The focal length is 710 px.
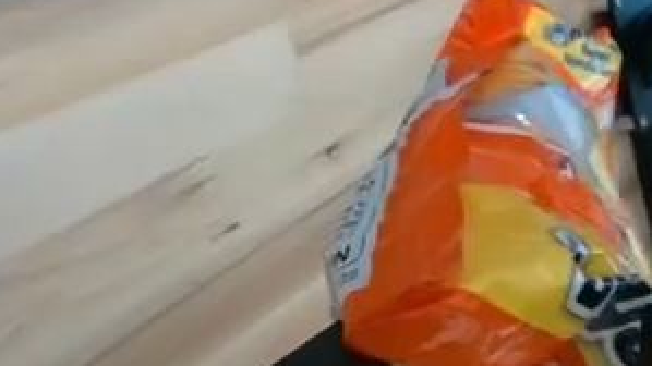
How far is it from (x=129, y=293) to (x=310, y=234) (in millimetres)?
103

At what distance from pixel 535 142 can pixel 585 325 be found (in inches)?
1.22

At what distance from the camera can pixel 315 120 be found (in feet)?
1.292

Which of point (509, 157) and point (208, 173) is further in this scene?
point (208, 173)

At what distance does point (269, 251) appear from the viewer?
0.374m

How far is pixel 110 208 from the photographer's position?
0.321 metres

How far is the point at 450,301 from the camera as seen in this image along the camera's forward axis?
0.289 ft

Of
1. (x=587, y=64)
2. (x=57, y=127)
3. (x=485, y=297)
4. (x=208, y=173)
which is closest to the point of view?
(x=485, y=297)

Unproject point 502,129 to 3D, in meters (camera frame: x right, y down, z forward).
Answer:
(0.028, -0.009, 0.111)

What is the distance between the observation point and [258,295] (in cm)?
36.9

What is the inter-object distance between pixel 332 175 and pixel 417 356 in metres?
0.311

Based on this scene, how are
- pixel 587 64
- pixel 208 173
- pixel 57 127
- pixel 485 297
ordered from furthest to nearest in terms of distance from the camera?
1. pixel 587 64
2. pixel 208 173
3. pixel 57 127
4. pixel 485 297

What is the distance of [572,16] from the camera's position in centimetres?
56.6

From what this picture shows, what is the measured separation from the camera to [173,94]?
34.1 cm

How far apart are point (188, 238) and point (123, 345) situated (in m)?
0.055

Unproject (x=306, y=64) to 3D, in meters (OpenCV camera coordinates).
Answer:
(-0.009, -0.063, 0.389)

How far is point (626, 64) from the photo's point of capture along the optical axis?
1.915 feet

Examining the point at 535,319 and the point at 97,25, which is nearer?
the point at 535,319

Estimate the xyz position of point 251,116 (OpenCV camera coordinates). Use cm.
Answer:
(-3.5, -3.3, 36.8)

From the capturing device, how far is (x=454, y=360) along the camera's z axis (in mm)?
92

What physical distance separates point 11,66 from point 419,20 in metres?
0.240

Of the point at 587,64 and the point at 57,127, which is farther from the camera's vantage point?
the point at 587,64

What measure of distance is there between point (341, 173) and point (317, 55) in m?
0.066
